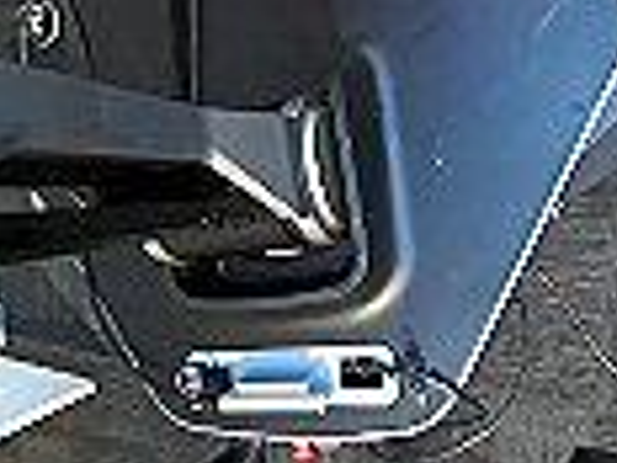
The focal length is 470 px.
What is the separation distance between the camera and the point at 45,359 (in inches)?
37.35

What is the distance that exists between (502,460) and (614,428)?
0.514ft

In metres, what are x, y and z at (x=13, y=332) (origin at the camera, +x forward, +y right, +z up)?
(0.977, -0.599, -0.207)

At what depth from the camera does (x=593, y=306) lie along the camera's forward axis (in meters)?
0.574

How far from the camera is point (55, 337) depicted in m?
0.932

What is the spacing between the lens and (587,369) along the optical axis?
0.582m

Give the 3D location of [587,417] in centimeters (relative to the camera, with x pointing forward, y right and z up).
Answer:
(58.8, 37.3, -24.9)

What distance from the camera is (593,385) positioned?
1.910 feet

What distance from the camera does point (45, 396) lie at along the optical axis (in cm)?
78.2

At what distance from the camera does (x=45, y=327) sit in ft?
3.083

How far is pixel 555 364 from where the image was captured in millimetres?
598

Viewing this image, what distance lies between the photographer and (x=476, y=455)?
26.04 inches

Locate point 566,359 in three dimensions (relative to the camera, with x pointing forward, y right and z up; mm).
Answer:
(591, 343, -170)
